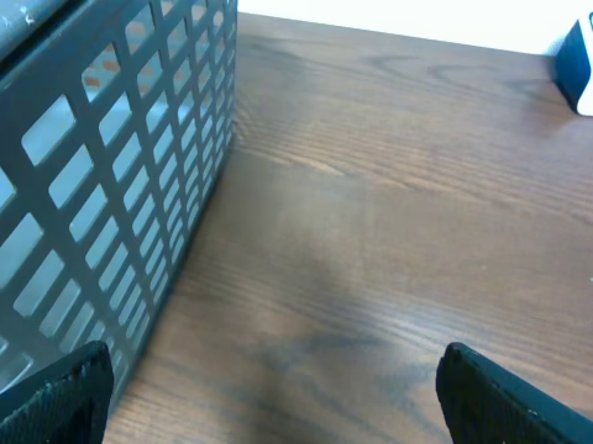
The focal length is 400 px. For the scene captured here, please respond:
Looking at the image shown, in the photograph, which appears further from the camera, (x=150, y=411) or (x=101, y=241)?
(x=150, y=411)

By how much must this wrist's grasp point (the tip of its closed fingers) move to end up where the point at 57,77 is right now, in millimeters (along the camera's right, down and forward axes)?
(-64, -77, 19)

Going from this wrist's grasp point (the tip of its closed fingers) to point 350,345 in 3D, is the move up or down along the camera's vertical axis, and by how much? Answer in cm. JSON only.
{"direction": "down", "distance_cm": 6.7}

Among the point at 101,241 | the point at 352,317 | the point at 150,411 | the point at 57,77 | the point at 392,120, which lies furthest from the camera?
the point at 392,120

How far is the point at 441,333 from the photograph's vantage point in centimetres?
34.2

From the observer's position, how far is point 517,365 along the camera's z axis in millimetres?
330

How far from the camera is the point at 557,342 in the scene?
34.5 centimetres

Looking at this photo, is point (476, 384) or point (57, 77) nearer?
point (476, 384)

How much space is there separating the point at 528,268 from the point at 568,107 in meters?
0.291

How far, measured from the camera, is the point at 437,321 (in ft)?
1.142

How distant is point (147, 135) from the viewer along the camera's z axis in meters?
0.206

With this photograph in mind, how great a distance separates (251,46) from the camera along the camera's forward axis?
0.608 meters

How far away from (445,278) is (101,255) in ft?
0.982

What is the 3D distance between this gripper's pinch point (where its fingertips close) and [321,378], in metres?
0.235

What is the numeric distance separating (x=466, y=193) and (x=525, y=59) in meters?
0.322

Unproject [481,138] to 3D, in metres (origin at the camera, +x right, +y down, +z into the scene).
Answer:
(0.224, -0.102, 0.501)

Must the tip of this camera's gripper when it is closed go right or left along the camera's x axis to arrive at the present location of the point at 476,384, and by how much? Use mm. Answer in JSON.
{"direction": "right", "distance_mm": 41}

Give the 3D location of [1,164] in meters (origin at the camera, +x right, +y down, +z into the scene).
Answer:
(-0.081, -0.016, 0.104)

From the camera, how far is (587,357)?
33.9 cm

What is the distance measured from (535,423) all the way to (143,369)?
0.979ft

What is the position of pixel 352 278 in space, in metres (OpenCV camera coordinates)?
(0.050, 0.051, 0.368)

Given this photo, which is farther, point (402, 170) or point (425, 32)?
point (425, 32)

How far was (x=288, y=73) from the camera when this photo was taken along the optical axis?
56.4 centimetres

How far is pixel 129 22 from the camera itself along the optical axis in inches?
6.07

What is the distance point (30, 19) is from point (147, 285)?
8.04 inches

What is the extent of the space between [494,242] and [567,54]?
1.108ft

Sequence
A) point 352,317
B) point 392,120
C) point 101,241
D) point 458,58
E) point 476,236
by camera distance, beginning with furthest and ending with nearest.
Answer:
point 458,58 → point 392,120 → point 476,236 → point 352,317 → point 101,241
